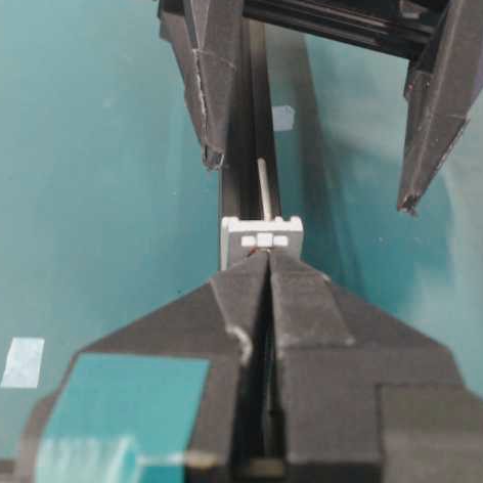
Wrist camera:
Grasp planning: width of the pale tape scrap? I'd say 0.012 meters.
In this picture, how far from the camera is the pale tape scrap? Looks like 0.207 meters.
